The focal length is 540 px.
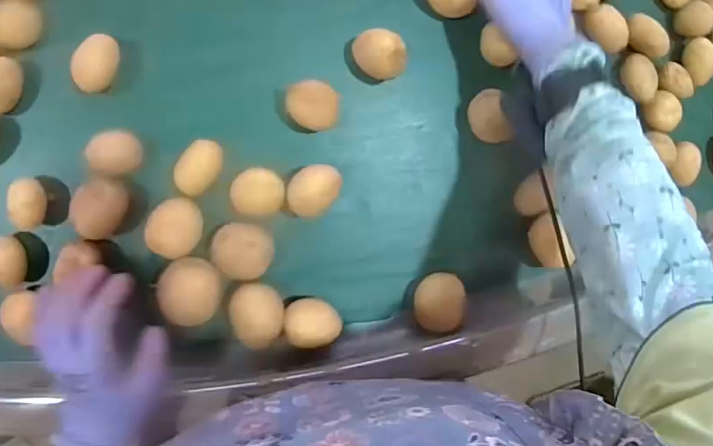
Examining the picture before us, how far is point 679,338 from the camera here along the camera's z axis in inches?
11.05

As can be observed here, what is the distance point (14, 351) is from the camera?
512 millimetres

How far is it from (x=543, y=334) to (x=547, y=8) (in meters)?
0.329

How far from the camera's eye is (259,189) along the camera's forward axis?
483mm

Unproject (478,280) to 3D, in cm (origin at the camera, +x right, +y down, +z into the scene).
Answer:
(13.1, 6.4, 57.5)

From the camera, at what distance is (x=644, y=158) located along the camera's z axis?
1.238 feet

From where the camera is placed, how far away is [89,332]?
381 millimetres

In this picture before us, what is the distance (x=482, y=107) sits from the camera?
534 millimetres

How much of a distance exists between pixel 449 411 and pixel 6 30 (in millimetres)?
509

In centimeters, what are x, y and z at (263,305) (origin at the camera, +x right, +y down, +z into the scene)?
(-8.3, 7.7, 48.8)

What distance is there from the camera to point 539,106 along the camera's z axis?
18.11 inches

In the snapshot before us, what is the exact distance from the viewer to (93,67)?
0.446 meters

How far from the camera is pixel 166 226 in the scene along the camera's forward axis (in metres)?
0.472

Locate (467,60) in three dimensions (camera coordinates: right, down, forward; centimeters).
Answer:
(12.1, -16.8, 55.1)
